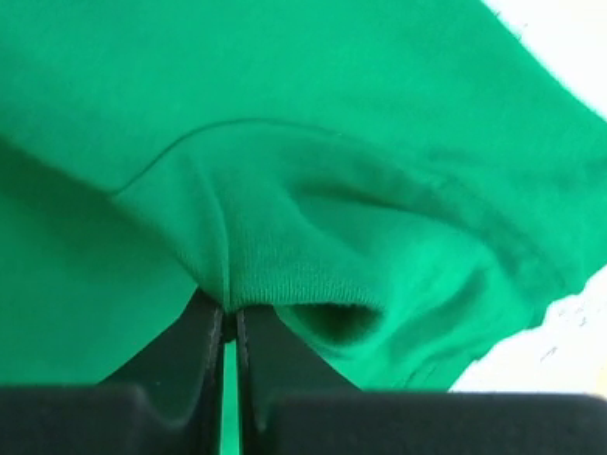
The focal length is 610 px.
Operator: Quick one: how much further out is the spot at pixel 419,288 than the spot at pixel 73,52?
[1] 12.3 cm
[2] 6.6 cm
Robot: [2]
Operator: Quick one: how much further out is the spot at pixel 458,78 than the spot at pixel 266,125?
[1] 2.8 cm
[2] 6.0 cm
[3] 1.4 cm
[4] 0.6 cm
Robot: [1]
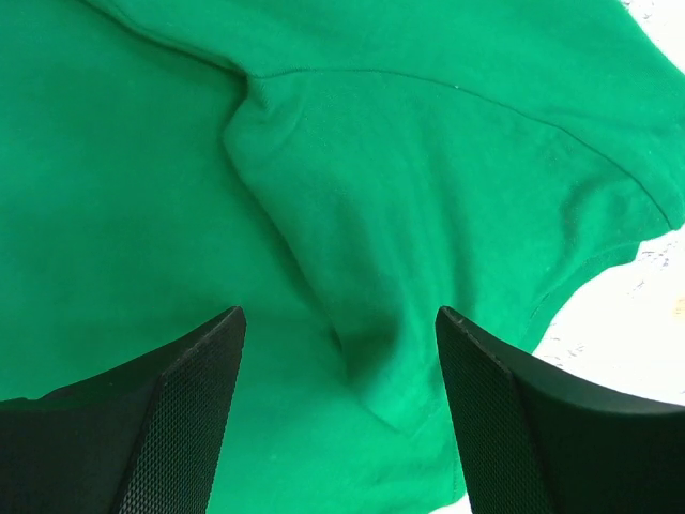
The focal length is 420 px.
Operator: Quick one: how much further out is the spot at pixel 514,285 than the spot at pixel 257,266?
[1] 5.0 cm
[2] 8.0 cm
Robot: [1]
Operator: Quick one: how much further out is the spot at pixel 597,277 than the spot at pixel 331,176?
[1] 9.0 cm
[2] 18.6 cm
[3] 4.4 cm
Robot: [1]
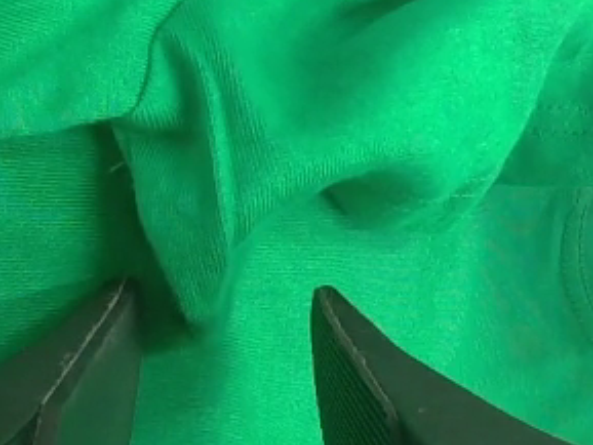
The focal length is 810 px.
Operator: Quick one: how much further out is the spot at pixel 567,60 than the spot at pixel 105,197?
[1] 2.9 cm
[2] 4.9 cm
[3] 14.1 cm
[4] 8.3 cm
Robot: [2]
